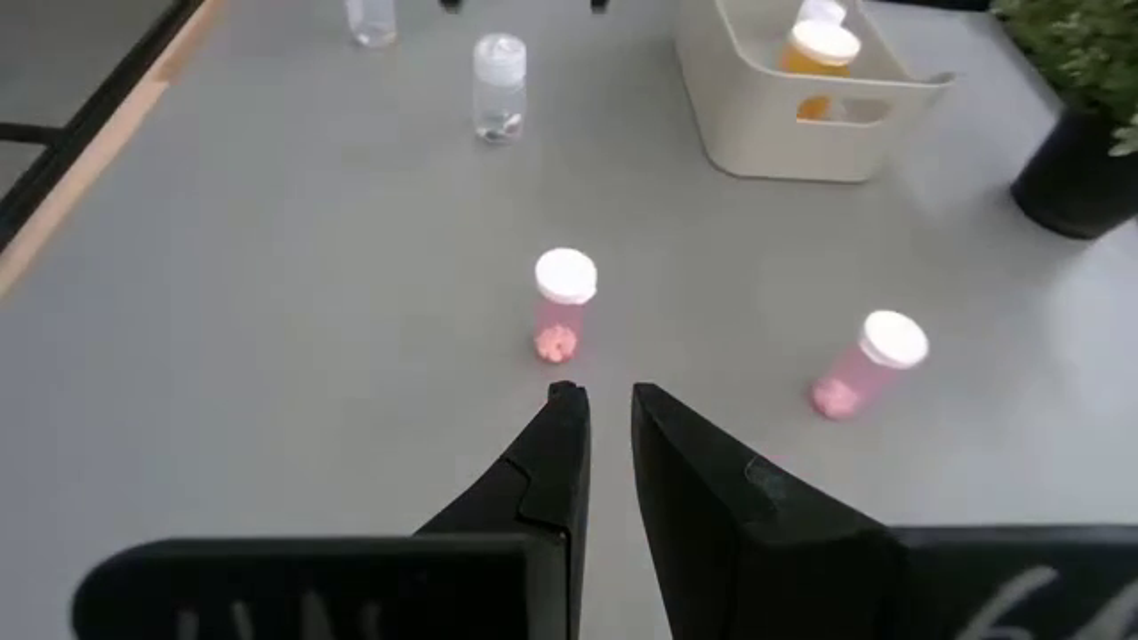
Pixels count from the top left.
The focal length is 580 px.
Grasp planning: width of the white cap located at (566,269)? Use cm.
2.6
Confirm or deny: the small bottle located at (891,349) is wider than 1 centimetre. True or false?
True.
Find the depth of the small bottle located at (891,349). Use cm.
24.0
